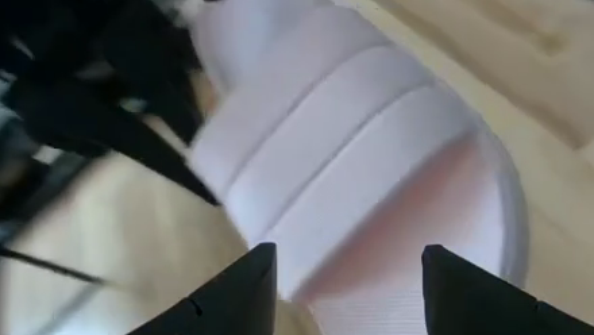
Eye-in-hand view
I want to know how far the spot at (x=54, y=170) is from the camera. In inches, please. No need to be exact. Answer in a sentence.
The spot at (x=54, y=170) has a depth from the camera of 27 inches.
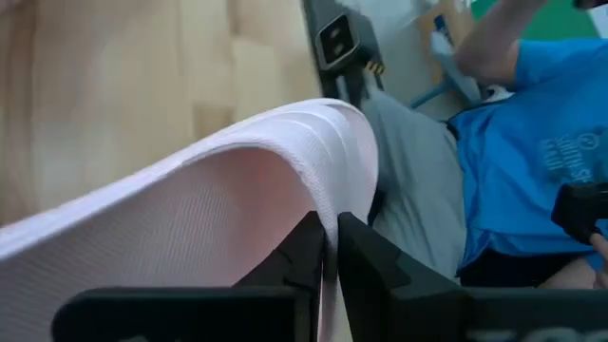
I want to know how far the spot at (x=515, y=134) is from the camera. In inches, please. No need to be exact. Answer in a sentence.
The spot at (x=515, y=134) has a depth from the camera of 28 inches.
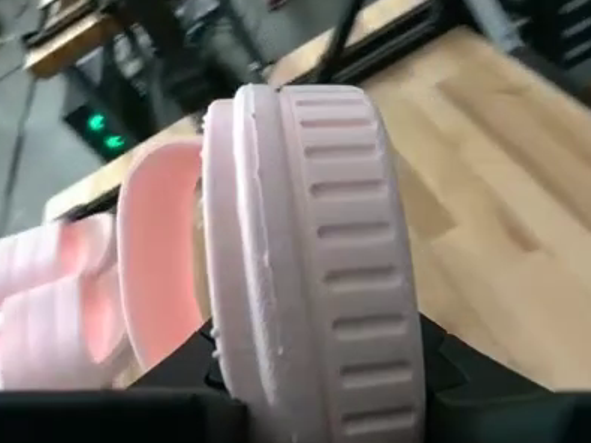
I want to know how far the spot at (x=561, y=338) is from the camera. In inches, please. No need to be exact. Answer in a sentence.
The spot at (x=561, y=338) has a depth from the camera of 16 inches.
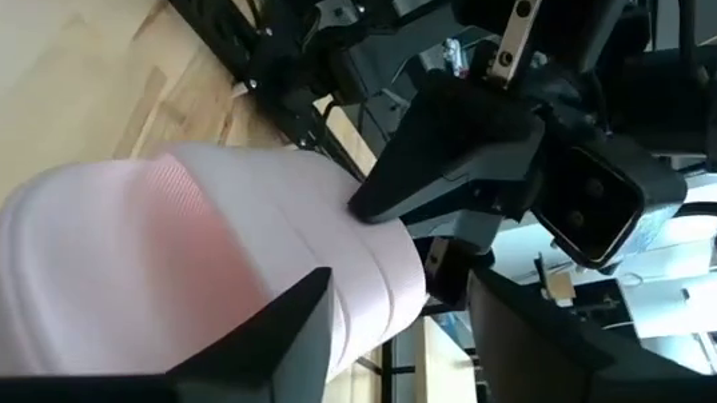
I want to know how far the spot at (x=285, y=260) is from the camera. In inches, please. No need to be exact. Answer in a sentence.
The spot at (x=285, y=260) has a depth from the camera of 5 inches.
